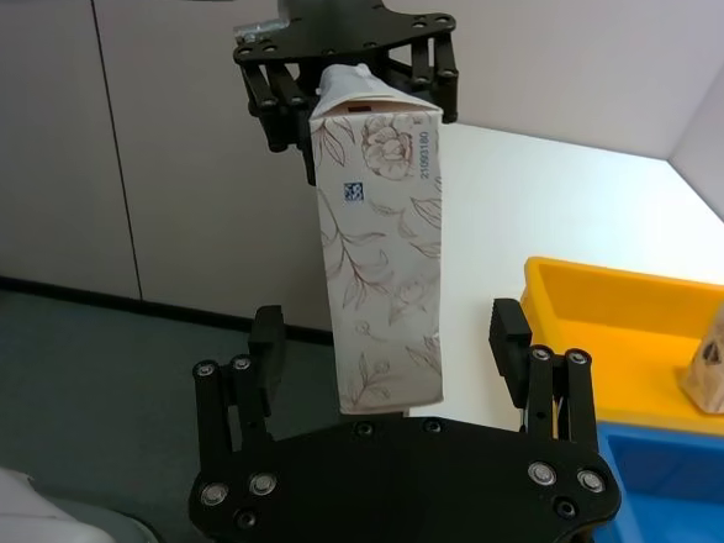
(1) How far does the camera sit from the surface at x=490, y=464?
Solution: 11.1 centimeters.
(2) From the camera's point of view, which is nearer: the surface at x=587, y=279 or the surface at x=24, y=115?
Solution: The surface at x=587, y=279.
(3) what is distance of the surface at x=561, y=151 to the camera
Solution: 83.4 centimeters.
(4) What is the distance between the camera and the surface at x=94, y=402?
Solution: 105.9 centimeters.
(5) From the surface at x=24, y=115, how far is the surface at x=490, y=188?
Solution: 87.9 centimeters.
(6) depth of the surface at x=98, y=221
Solution: 106.9 centimeters.
